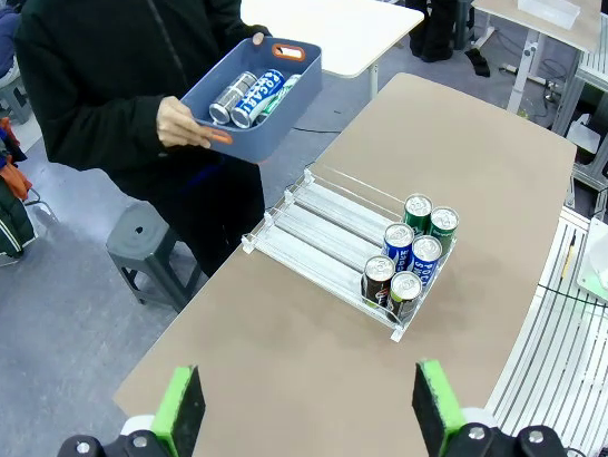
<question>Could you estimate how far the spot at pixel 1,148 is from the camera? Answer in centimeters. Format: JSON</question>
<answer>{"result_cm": 165.1}</answer>
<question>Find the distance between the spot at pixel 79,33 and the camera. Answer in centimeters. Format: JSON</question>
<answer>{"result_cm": 60.8}</answer>
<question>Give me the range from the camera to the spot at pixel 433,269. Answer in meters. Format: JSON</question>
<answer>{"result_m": 0.671}</answer>
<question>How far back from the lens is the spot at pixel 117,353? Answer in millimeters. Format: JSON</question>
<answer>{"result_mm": 1659}</answer>
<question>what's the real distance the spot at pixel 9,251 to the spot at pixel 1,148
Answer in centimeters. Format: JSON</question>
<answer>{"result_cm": 56.7}</answer>
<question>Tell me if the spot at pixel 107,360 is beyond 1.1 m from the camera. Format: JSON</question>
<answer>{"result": true}</answer>
